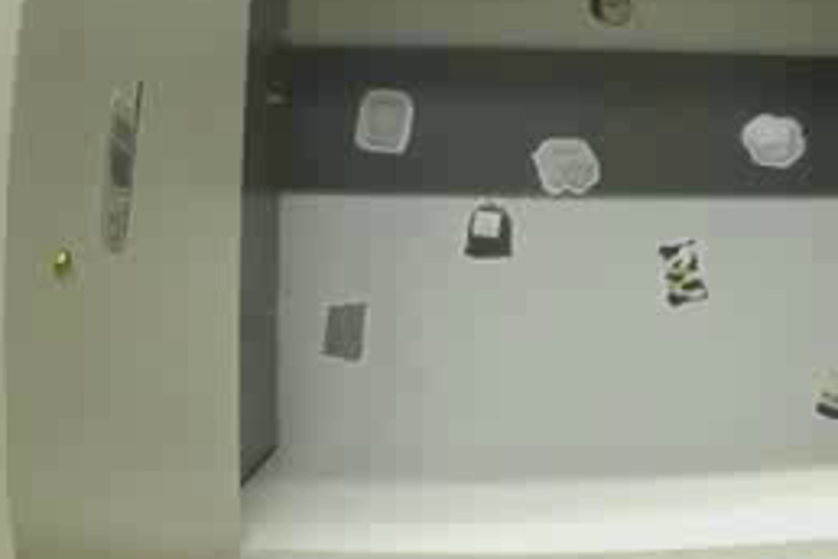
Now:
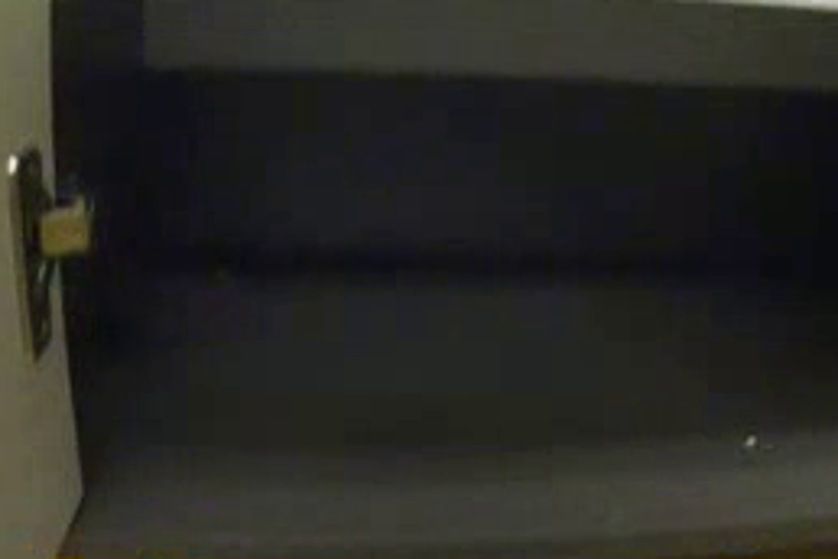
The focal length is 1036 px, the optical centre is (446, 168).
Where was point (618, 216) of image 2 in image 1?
out of view
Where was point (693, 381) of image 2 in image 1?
out of view
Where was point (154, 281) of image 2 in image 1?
out of view
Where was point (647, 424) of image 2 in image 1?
out of view
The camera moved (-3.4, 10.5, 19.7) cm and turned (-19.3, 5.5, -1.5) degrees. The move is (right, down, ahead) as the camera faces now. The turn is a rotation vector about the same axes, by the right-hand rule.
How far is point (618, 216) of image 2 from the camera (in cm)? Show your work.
In image 1: out of view, so can't triangulate
Depth by eye ≈ 55.6 cm
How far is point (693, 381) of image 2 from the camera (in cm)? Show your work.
In image 1: out of view, so can't triangulate
Depth by eye ≈ 40.7 cm
